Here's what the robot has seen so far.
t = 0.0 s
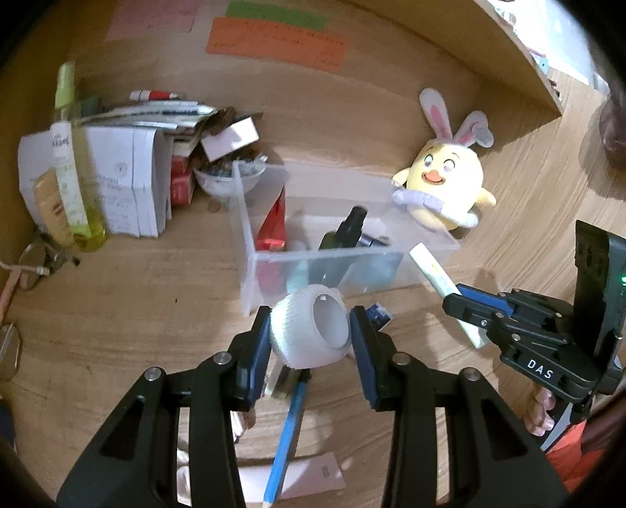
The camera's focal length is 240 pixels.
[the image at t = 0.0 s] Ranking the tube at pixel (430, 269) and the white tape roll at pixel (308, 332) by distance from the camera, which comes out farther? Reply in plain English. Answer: Checking the tube at pixel (430, 269) against the white tape roll at pixel (308, 332), the farther from the camera turns out to be the tube.
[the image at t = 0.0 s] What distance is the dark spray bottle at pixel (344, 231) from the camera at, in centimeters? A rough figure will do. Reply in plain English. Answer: The distance between the camera and the dark spray bottle at pixel (344, 231) comes out to 21 centimeters.
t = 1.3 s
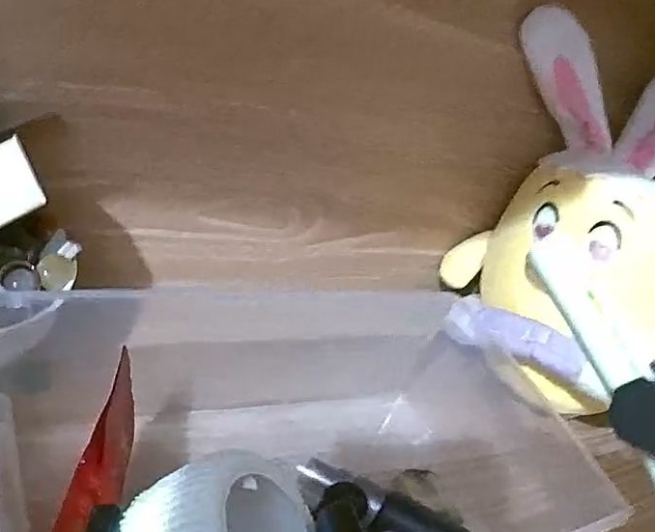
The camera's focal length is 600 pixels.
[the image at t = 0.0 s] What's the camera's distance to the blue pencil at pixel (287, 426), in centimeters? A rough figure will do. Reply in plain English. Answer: Measured from the camera, the blue pencil at pixel (287, 426) is 14 centimeters away.
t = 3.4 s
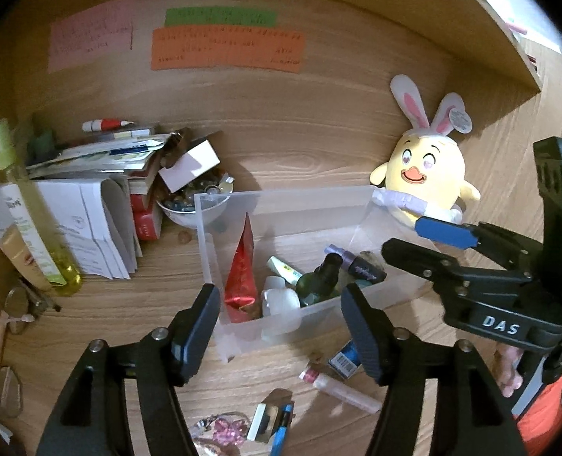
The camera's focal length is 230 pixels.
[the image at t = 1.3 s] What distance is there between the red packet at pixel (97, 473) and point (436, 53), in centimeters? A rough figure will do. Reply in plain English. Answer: A string stretched from the red packet at pixel (97, 473) to point (436, 53) would measure 32 centimeters.
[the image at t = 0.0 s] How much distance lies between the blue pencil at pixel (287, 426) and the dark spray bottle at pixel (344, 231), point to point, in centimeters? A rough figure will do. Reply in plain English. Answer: The actual distance between the blue pencil at pixel (287, 426) and the dark spray bottle at pixel (344, 231) is close to 17 centimeters.
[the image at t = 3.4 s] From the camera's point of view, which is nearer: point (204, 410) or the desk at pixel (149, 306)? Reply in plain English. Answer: Of point (204, 410) and the desk at pixel (149, 306), the shallower in depth is point (204, 410).
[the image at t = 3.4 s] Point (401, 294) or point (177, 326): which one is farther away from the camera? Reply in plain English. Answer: Of the pair point (401, 294) and point (177, 326), the one farther out is point (401, 294).
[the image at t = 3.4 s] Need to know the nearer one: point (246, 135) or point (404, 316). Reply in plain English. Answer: Of point (404, 316) and point (246, 135), the one nearer the lens is point (404, 316).
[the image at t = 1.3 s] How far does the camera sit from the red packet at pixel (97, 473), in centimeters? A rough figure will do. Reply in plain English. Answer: The z-distance from the camera to the red packet at pixel (97, 473) is 18 centimeters.
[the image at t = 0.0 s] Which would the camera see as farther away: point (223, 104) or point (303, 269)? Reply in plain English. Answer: Between point (223, 104) and point (303, 269), the object deeper in the scene is point (223, 104).
